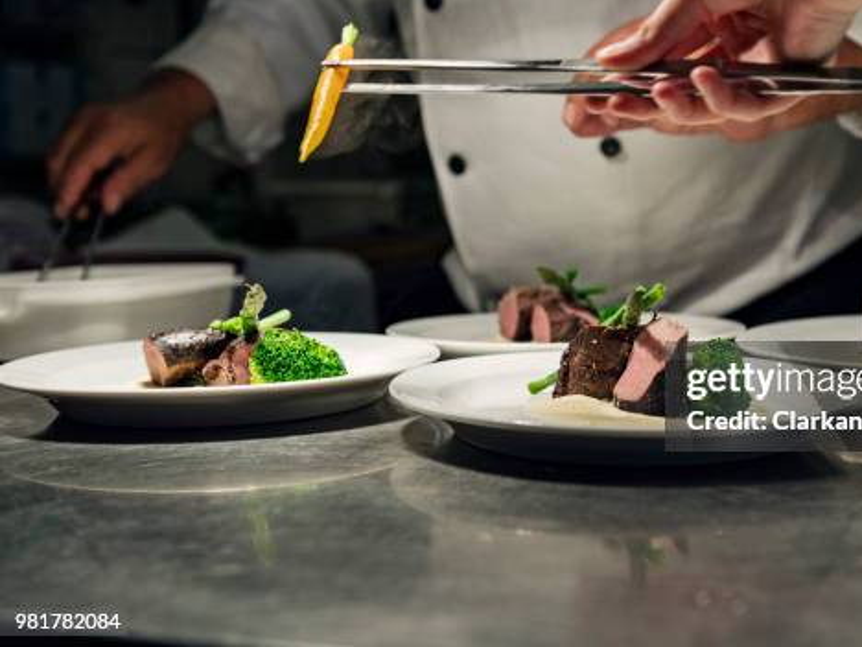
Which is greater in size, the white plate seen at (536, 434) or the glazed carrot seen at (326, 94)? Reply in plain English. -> The white plate is the bigger object.
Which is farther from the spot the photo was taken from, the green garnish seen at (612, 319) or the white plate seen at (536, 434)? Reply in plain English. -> The green garnish, I'd say.
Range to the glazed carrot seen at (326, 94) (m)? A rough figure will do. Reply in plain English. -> Estimated at 0.96 m.
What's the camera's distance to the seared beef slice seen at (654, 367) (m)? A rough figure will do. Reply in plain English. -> Somewhere near 0.95 m.
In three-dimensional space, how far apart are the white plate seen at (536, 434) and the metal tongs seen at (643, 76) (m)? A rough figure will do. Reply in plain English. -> Around 0.27 m, point to point.
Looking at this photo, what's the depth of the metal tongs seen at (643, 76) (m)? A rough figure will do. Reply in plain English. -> The metal tongs seen at (643, 76) sits about 1.03 m away.
